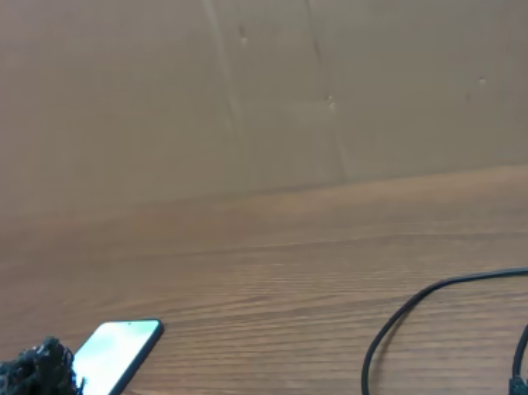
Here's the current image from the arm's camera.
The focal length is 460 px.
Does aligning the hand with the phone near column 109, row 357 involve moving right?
No
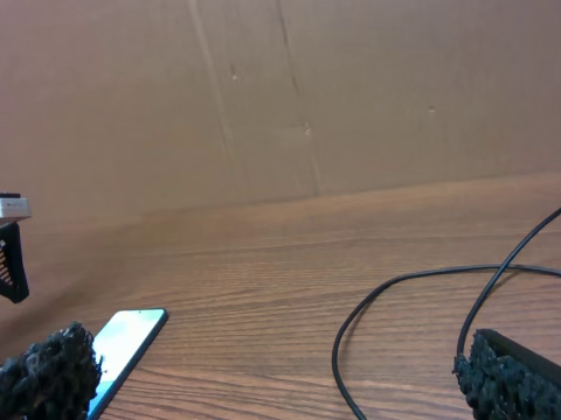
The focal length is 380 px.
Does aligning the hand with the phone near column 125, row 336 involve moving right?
No
